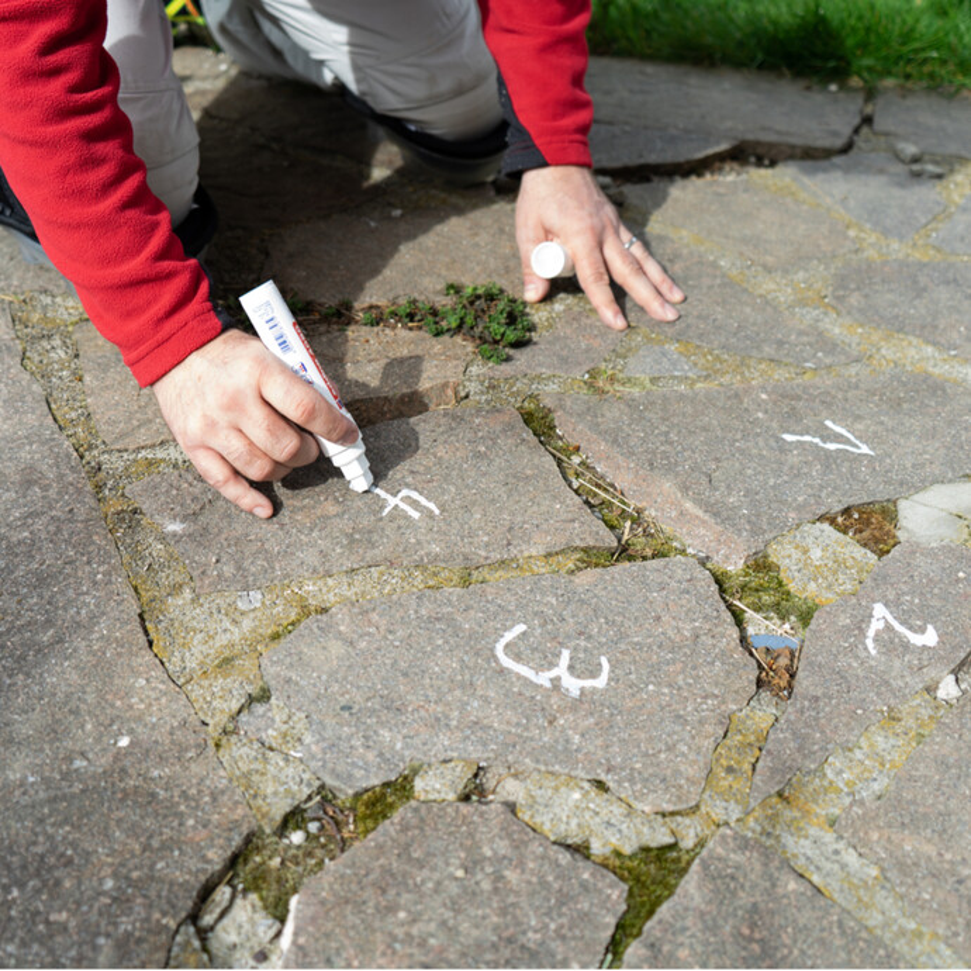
Prompt: The surface at (812, 480) is it farther from camera than the surface at (486, 684)?
Response: Yes

Prompt: how far the large gray paving stone at (500, 705) from the white marker pen at (304, 367)
Response: 260 millimeters

Prompt: What's the length of the vector from the surface at (486, 684) to the surface at (182, 300)?
Response: 316 millimeters

Prompt: At what distance from the camera does the white marker pen at (304, 367) appear?
Response: 958 millimeters

Prompt: Does the large gray paving stone at (500, 705) sit beyond the 1900 millimeters mark from the camera?
Response: No

Prompt: Estimate how far the surface at (315, 716) lies from the surface at (812, 480) in the physical scene.
Response: 395 millimeters

Prompt: Distance of the surface at (315, 716) from the lens?
Response: 855 millimeters

